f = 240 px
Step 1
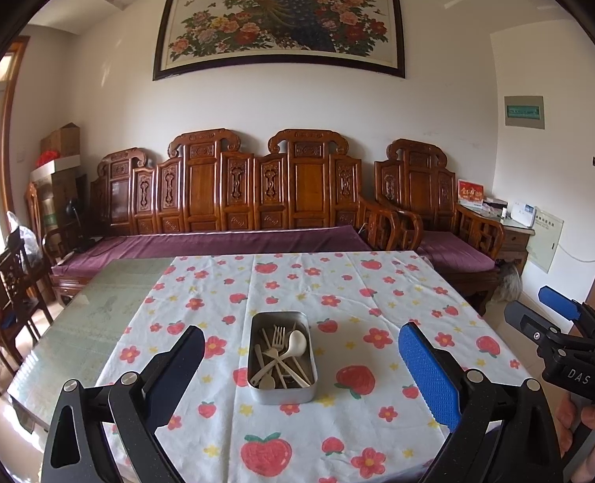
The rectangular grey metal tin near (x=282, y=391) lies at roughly 1.1 ft from the camera.
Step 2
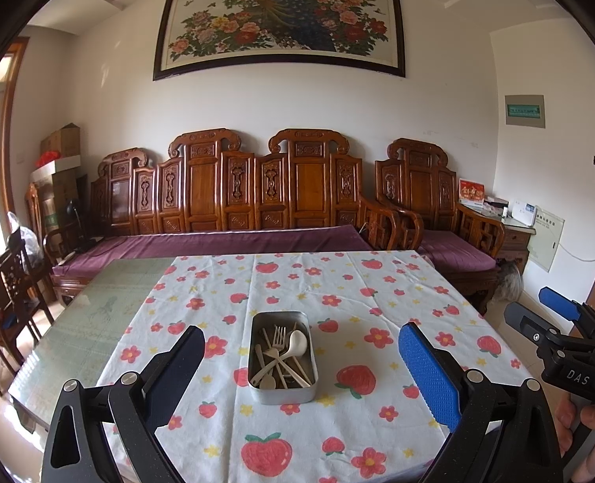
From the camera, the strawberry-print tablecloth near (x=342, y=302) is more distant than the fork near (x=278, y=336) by 0.5 ft.
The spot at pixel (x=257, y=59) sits 4.2 ft from the camera.
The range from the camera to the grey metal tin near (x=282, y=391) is 1.1 ft.
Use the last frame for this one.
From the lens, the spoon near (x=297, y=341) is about 1.5 ft away.
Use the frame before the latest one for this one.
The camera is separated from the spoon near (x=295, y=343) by 1.5 ft.
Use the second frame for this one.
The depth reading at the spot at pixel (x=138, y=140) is 4.6 ft.
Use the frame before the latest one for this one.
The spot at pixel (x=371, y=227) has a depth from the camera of 4.3 ft.
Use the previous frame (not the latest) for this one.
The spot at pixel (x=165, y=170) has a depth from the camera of 4.8 ft.
